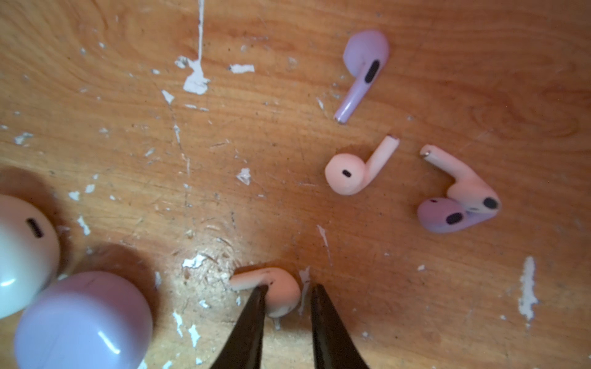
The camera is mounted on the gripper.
the spot at (175, 272) depth value: 9.8 cm.
camera-to-worktop at (128, 134) distance: 9.3 cm.
distance the cream earbud at (283, 297) to the spot at (215, 66): 9.9 cm.
estimated depth of the cream earbud at (283, 297): 9.2 cm.
camera depth of the spot at (354, 122): 9.0 cm.
